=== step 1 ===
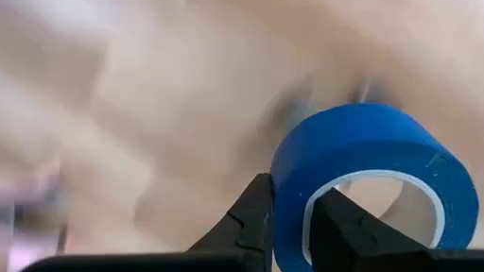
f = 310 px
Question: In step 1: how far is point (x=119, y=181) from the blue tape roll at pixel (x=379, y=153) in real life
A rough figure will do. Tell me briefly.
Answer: 14 cm or so.

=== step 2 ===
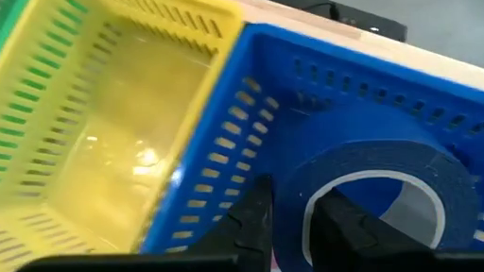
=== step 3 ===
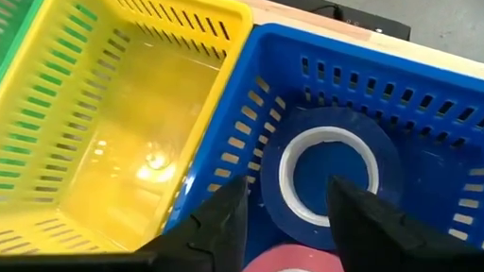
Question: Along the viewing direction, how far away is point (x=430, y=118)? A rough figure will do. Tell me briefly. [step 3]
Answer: Estimated at 12 cm.

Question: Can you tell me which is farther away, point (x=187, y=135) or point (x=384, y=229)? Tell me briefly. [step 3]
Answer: point (x=187, y=135)

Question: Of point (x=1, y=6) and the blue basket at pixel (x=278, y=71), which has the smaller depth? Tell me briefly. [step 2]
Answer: Should be the blue basket at pixel (x=278, y=71).

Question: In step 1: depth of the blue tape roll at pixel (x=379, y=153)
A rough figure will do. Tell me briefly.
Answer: 8 cm from the camera.

